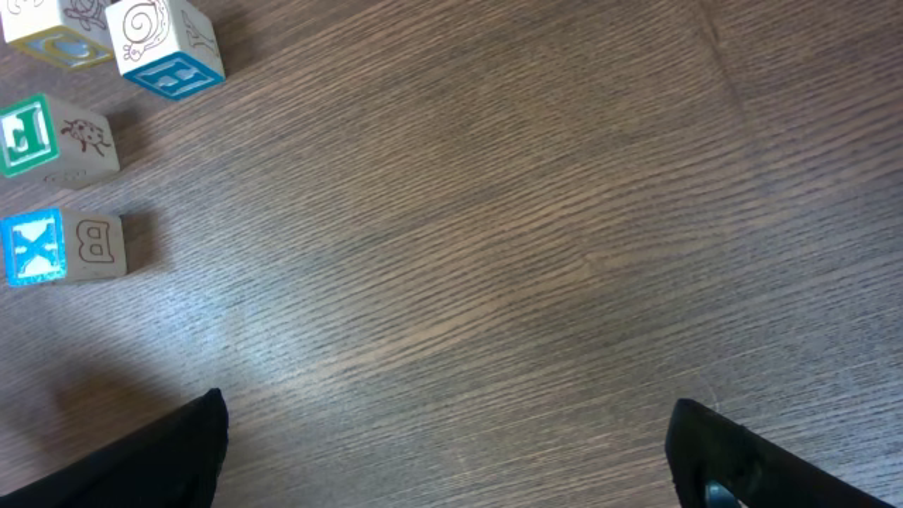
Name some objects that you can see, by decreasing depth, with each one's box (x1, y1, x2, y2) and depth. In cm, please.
1. wooden alphabet block: [0, 93, 120, 189], 19.1 cm
2. wooden alphabet block: [0, 207, 127, 286], 18.8 cm
3. wooden alphabet block: [106, 0, 224, 100], 18.6 cm

